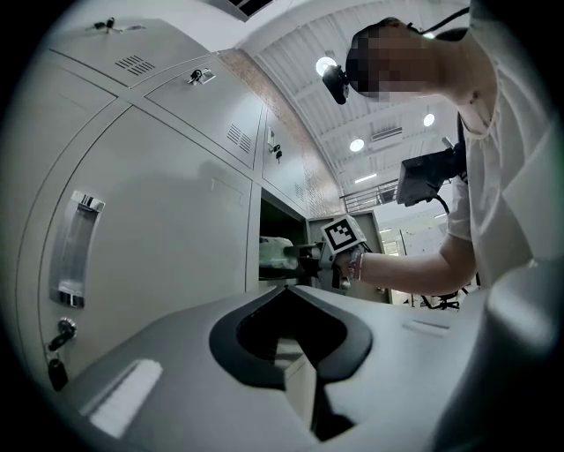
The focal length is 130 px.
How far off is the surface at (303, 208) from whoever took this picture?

around 19.4 inches

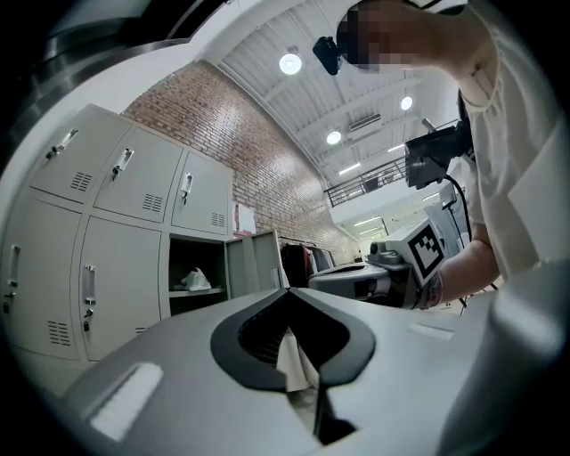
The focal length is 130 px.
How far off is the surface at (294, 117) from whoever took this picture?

around 129.8 inches

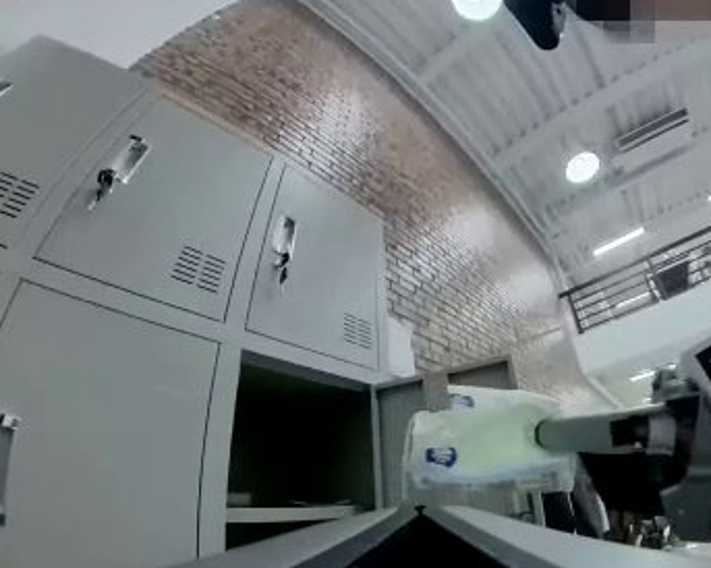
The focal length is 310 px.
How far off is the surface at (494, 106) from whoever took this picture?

around 142.2 inches

